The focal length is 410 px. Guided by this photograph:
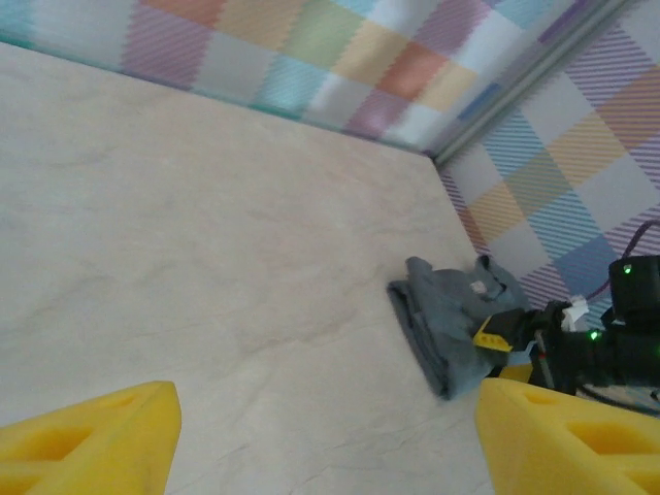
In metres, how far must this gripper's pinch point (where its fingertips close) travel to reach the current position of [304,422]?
0.302

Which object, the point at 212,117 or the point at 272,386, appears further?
the point at 212,117

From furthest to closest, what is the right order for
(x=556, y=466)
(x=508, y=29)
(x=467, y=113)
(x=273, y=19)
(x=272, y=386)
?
1. (x=467, y=113)
2. (x=508, y=29)
3. (x=273, y=19)
4. (x=272, y=386)
5. (x=556, y=466)

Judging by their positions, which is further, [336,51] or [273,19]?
[336,51]

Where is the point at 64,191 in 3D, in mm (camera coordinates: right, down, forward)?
(-232, -52, 359)

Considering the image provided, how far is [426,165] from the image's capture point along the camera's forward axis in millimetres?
769

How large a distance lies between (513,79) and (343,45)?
33.7 centimetres

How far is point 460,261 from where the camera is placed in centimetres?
65.7

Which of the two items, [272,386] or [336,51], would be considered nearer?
[272,386]

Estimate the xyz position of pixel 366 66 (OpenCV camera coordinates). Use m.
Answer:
(0.063, -0.269, 0.594)

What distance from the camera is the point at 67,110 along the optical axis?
1.326 feet

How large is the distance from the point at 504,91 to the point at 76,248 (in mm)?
707

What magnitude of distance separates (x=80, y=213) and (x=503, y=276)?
1.941 feet

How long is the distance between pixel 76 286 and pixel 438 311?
0.377 metres

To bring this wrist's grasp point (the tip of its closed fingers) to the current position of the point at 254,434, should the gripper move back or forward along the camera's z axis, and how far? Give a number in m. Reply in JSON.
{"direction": "forward", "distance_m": 0.246}

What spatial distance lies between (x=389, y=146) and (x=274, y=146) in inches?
10.24

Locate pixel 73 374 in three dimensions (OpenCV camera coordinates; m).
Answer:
(-0.182, 0.092, 0.291)

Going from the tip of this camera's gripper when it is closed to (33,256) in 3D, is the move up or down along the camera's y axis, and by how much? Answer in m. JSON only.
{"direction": "up", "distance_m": 0.029}

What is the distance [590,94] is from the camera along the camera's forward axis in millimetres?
632

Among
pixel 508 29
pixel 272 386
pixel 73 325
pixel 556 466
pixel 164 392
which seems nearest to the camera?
pixel 556 466

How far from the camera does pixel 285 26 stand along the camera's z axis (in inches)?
19.75

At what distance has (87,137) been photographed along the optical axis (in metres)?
0.400

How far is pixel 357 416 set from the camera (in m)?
0.402

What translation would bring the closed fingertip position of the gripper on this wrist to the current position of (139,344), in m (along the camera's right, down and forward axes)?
(-0.150, 0.043, 0.234)

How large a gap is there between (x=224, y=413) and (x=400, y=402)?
19.9 centimetres

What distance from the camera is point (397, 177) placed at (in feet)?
2.252

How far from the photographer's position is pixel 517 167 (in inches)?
28.54
